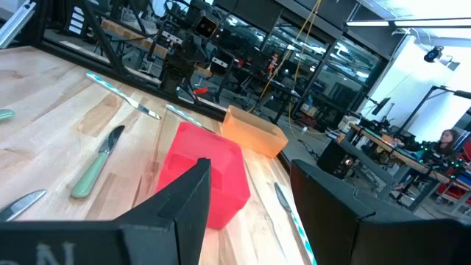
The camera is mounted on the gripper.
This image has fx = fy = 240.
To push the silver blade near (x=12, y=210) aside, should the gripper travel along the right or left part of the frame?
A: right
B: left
B: left
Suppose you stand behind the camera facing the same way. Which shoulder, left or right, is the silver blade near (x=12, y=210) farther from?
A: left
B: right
B: right
